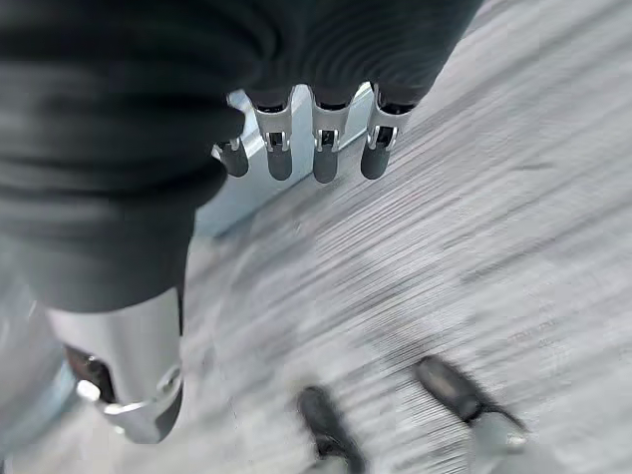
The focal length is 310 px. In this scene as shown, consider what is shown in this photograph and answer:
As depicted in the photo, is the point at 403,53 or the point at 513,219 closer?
the point at 403,53

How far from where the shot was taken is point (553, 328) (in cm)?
49.7

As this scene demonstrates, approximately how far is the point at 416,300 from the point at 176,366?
538mm

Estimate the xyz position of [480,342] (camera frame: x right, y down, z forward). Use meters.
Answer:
(0.269, 0.174, 0.523)

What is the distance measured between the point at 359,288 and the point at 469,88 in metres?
0.41

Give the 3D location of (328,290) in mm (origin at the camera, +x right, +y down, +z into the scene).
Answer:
(24, 107, 618)

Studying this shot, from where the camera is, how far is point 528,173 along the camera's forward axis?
0.53 metres

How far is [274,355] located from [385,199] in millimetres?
387

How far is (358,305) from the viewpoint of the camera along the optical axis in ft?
1.95

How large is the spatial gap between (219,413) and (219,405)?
0.02 m

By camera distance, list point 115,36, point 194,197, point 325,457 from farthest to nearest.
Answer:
point 325,457 → point 194,197 → point 115,36

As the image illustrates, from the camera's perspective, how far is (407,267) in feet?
1.88

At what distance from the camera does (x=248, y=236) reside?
2.282 ft

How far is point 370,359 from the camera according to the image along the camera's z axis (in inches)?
22.70

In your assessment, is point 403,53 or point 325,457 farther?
point 325,457

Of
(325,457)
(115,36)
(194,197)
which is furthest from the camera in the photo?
(325,457)

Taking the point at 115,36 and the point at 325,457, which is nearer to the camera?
the point at 115,36

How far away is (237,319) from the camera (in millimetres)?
684

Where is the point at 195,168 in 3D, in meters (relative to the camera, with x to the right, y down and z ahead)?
(-0.023, -0.013, 0.060)

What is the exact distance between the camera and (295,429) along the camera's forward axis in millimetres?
609

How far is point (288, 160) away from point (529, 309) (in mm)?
506

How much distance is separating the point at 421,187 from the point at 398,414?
0.41 meters

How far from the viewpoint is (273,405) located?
629 mm
